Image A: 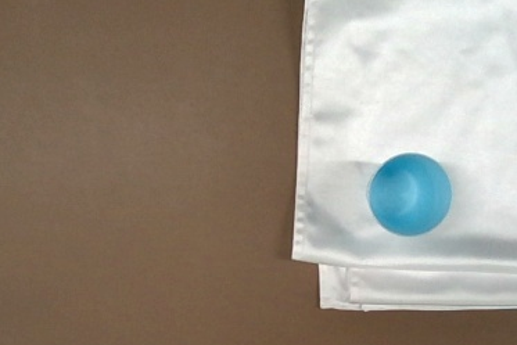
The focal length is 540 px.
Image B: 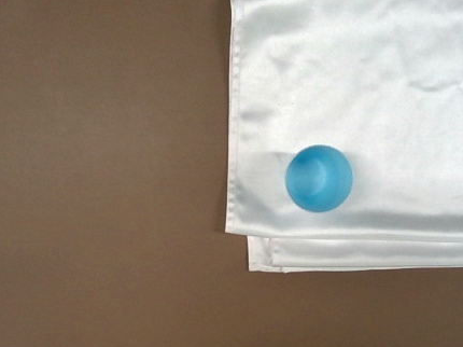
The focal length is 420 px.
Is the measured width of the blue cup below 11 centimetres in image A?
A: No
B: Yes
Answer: B
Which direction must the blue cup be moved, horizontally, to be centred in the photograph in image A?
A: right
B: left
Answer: B
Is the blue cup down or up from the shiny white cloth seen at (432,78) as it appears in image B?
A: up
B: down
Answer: B
